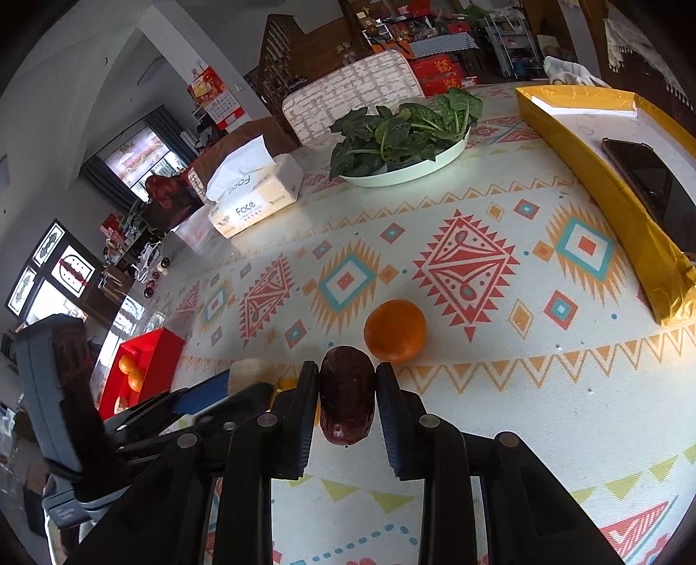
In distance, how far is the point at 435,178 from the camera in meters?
0.23

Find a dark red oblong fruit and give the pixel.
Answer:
(347, 400)

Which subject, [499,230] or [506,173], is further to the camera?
[506,173]

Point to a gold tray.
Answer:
(609,187)

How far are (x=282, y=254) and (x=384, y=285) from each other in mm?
141

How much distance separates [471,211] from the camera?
187 mm

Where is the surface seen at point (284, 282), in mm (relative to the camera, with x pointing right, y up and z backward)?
(-57, 17, -251)

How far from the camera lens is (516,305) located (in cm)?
13.0

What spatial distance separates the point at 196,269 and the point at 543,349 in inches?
18.98

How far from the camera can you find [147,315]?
455mm

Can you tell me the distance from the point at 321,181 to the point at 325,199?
0.06 metres

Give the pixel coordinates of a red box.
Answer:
(146,365)

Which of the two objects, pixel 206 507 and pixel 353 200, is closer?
pixel 206 507

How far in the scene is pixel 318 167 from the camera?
39.6cm

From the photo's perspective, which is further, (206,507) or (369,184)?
(369,184)

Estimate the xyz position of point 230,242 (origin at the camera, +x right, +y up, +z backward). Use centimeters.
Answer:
(-18.1, 9.1, -39.2)

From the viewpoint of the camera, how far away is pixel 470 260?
0.16 metres

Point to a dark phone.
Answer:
(653, 183)

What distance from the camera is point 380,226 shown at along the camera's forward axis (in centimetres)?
22.8

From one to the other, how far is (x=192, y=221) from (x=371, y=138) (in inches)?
25.87

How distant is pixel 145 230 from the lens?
2.98 meters
